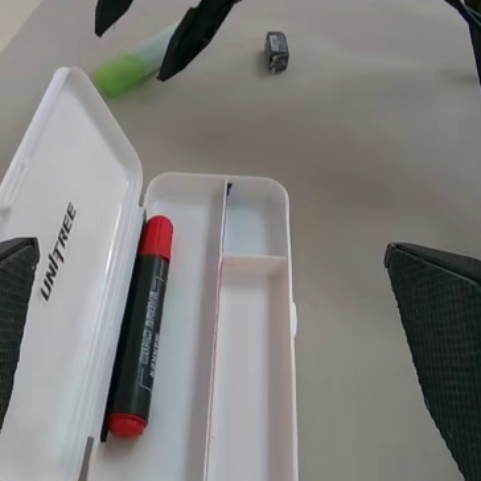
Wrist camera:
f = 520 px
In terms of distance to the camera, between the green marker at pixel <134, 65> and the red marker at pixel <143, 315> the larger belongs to the green marker.
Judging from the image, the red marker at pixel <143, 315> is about 11.7cm long.
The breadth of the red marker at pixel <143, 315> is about 1.7cm.
